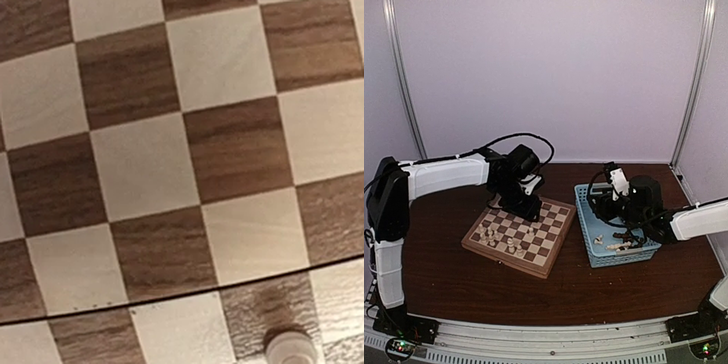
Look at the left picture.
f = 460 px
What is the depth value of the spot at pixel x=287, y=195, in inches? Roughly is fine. I'd say 6 inches.
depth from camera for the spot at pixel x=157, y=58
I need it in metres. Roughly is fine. The camera is 0.14 metres from the spot at pixel x=157, y=58.
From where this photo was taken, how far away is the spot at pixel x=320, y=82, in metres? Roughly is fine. Somewhere near 0.14 metres.
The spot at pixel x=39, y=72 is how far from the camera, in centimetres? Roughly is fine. 15 centimetres, roughly.
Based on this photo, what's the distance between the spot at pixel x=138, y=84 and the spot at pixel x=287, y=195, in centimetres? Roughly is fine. Around 6 centimetres, point to point.
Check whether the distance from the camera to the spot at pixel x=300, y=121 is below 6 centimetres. no
